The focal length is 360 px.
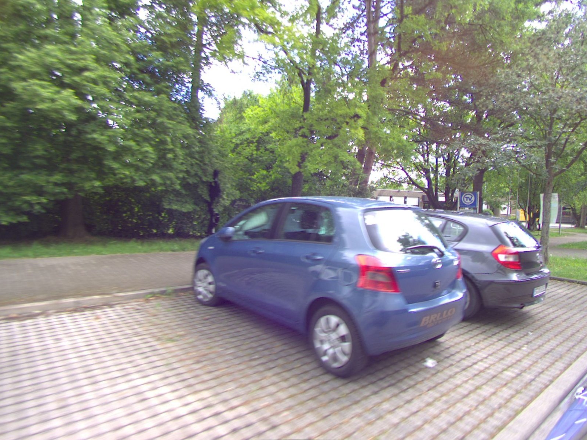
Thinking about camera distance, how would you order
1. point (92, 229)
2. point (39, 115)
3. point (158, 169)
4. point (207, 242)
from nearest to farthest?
point (207, 242) → point (39, 115) → point (158, 169) → point (92, 229)

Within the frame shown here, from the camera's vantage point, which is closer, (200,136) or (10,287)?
(10,287)

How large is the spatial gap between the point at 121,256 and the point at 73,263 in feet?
3.47

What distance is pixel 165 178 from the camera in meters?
9.49

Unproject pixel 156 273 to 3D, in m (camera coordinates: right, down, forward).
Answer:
(-2.36, 0.89, 6.31)

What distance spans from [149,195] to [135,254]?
589cm

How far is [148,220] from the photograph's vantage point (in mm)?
13072

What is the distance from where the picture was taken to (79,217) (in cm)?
1165

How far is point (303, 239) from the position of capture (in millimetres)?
3557

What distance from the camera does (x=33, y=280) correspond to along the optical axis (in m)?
5.52

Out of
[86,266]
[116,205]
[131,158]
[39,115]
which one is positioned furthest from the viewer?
[116,205]

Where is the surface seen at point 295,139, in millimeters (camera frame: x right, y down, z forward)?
(74, -2556, 11916)

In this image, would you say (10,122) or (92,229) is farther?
(92,229)

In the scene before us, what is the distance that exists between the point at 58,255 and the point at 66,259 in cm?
72

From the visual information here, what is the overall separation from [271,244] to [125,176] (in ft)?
19.7

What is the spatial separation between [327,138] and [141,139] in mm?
5733

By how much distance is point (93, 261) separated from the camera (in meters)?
7.07

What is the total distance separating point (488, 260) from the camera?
462 cm

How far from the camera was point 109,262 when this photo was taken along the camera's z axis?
276 inches

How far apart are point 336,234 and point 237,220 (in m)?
1.73

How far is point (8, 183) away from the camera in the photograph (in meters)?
7.45

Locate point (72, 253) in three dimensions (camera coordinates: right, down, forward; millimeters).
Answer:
(-4787, 707, 7984)
